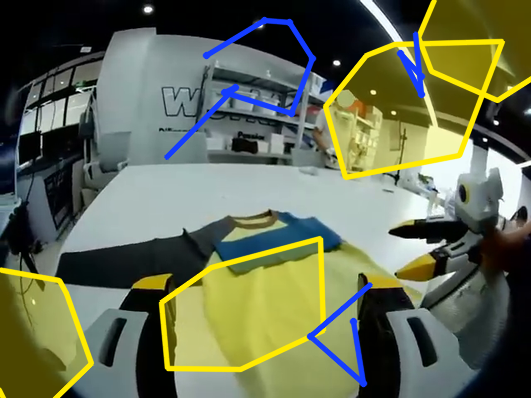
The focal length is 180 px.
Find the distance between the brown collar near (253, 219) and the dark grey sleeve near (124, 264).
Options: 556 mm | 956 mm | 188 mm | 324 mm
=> 324 mm
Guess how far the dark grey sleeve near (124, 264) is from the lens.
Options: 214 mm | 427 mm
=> 214 mm
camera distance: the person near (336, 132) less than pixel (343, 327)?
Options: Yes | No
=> No
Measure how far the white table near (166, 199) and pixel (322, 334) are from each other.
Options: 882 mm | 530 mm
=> 530 mm
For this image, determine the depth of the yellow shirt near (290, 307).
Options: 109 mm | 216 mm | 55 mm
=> 216 mm
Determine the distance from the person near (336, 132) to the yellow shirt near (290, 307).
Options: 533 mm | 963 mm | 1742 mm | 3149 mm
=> 1742 mm
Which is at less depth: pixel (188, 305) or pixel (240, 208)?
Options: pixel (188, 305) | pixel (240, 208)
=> pixel (188, 305)
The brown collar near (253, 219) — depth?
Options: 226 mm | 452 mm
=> 452 mm
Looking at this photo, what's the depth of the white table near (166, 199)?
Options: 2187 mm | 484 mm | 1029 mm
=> 484 mm
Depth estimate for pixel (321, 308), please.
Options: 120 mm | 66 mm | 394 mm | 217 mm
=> 217 mm
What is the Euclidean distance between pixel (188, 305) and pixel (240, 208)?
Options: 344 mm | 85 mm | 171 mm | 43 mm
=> 344 mm
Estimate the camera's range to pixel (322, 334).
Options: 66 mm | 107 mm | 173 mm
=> 173 mm
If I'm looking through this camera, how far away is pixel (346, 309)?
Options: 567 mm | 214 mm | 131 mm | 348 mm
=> 214 mm
